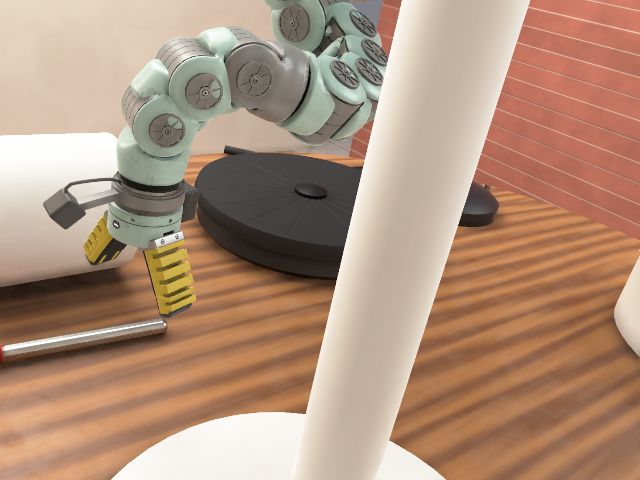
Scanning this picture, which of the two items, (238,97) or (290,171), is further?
(290,171)

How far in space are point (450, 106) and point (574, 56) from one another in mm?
2648

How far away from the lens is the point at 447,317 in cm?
107.3

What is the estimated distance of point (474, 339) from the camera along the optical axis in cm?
102.5

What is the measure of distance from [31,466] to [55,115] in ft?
8.93

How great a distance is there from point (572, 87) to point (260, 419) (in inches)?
96.43

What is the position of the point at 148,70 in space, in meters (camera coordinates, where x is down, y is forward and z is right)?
(-0.147, 0.520, -0.149)

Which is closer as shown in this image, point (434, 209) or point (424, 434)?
point (434, 209)

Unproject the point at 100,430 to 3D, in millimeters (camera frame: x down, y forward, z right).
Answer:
(222, 698, -255)

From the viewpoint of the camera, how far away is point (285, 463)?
2.219 feet

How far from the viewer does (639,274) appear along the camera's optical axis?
3.664ft

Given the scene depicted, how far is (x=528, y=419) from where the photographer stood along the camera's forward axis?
0.86 metres

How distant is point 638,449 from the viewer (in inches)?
33.41

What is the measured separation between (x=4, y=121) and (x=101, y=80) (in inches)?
19.90

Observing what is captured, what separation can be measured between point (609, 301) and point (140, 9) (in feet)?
8.75

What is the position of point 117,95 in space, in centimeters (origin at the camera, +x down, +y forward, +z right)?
(-76.1, 316.1, -106.7)

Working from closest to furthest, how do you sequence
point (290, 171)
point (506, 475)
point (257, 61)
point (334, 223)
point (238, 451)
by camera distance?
point (257, 61) → point (238, 451) → point (506, 475) → point (334, 223) → point (290, 171)

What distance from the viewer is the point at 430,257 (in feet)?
1.22

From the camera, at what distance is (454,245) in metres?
1.36

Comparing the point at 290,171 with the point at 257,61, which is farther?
the point at 290,171

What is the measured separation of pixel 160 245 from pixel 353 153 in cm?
330.9

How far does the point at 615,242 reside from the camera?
5.165 feet

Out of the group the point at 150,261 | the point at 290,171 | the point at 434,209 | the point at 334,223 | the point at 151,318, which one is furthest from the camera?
the point at 290,171
